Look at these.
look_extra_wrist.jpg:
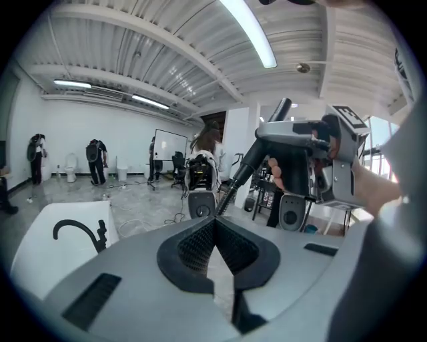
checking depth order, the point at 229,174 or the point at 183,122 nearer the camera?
the point at 229,174
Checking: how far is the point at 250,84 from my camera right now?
about 1.71 m
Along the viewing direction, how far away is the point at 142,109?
about 2.86 m
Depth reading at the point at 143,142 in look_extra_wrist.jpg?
about 3.40 m
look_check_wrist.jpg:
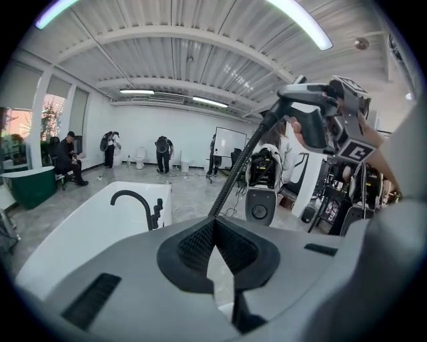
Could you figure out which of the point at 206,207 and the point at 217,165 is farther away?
the point at 217,165
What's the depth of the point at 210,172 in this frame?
about 3.53 m
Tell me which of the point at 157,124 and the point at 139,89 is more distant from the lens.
the point at 157,124
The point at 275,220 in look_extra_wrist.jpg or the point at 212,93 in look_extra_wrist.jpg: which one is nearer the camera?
the point at 275,220 in look_extra_wrist.jpg
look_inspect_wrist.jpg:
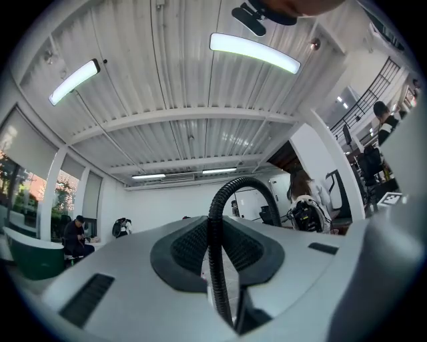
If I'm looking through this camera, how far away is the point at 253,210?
about 2.59 m
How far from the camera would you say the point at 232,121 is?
about 1.94 m
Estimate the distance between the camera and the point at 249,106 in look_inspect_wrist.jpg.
about 1.66 m
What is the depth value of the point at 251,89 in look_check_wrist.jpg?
about 2.27 m
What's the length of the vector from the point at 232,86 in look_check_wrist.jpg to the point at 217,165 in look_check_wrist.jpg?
about 2.48 m
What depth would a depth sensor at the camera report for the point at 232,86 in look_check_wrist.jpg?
about 2.34 m
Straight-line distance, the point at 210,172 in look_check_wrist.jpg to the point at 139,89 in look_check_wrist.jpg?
about 3.43 m
